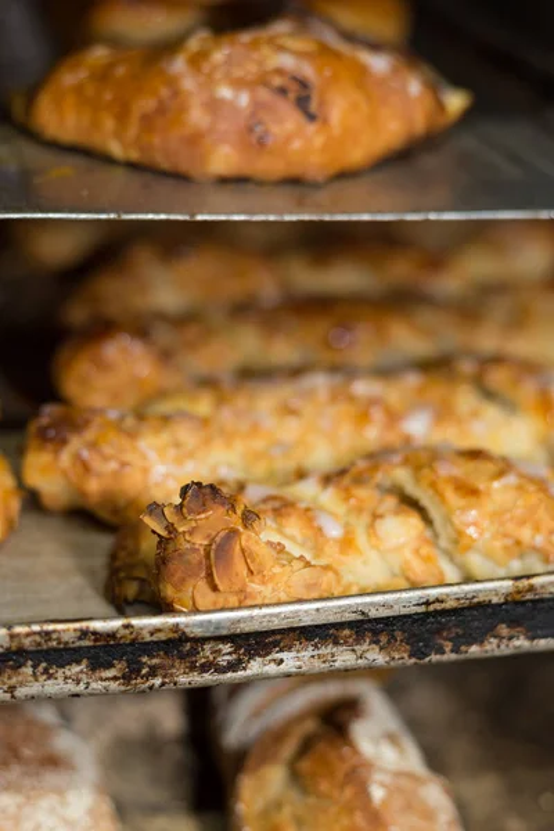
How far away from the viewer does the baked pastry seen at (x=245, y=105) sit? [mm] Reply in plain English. I'd estimate 560 mm.
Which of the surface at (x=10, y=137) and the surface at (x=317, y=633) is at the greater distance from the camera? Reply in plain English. Looks like the surface at (x=10, y=137).
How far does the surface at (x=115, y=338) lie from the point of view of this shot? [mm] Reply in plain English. Its depth is about 616 mm.
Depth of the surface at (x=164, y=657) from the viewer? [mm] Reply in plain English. Looks like 477 mm.
